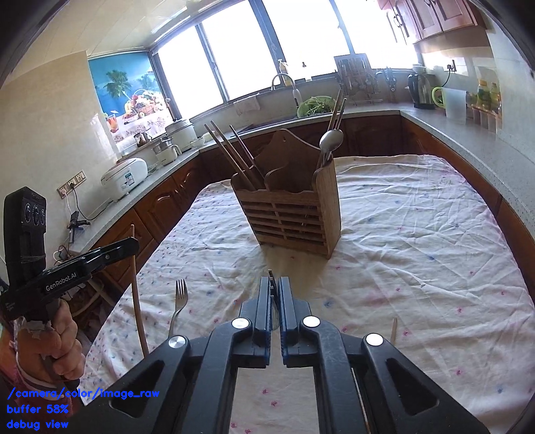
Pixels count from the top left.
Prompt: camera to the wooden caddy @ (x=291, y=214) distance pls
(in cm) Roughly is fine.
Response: The depth is 29 cm.

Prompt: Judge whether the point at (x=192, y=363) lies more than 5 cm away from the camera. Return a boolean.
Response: true

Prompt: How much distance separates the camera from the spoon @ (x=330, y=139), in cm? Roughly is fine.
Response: Depth: 23 cm.

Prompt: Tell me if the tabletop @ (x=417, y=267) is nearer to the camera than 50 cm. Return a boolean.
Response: true

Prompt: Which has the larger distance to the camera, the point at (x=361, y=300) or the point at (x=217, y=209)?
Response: It would be the point at (x=217, y=209).

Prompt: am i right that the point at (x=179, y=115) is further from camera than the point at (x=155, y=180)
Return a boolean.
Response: true

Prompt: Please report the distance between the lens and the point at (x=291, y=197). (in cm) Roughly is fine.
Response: Around 27 cm.

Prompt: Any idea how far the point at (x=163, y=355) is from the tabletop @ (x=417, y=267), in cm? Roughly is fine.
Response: 30 cm

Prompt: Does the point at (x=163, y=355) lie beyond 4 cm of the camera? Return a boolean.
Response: true

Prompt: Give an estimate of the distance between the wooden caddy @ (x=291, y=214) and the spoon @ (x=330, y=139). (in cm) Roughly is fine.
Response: About 12 cm, straight-line.

